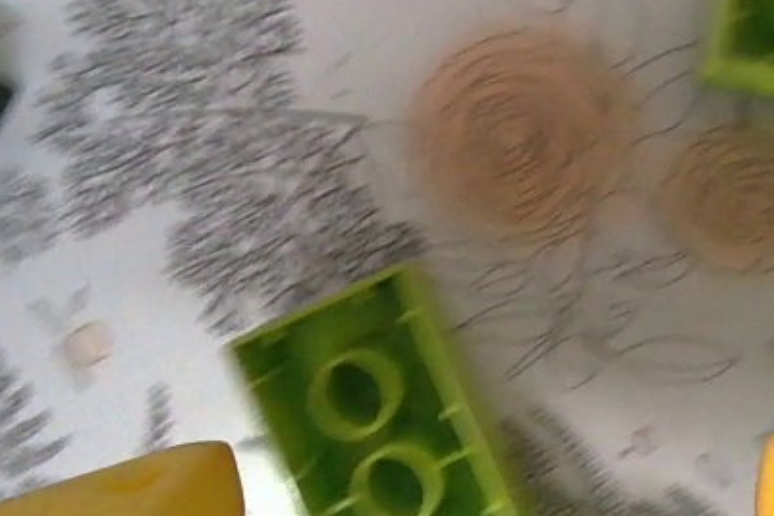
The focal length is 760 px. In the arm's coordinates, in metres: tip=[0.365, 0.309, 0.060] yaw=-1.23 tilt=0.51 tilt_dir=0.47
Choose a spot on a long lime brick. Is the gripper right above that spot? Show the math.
Long lime brick: at (392, 497)
Spot straight below the gripper: (515, 399)
Error right in the image ≈ -0.019 m
Error up in the image ≈ -0.012 m
Image right, in the arm's axes = (cos(yaw), sin(yaw)) = (cos(-1.23), sin(-1.23)) = (0.334, -0.942)
Image up, in the arm's axes = (-sin(yaw), cos(yaw)) = (0.942, 0.334)
Move = error right × image right + error up × image up = -0.019 × (0.334, -0.942) + (-0.012) × (0.942, 0.334) = (-0.018, 0.014) m
New position = tip + move = (0.365, 0.309) + (-0.018, 0.014) = (0.347, 0.323) m
Distance to move = √((-0.018)² + 0.014²) = 0.023 m
Lined up (within 0.02 m)? 0.023 ≥ 0.02, so no
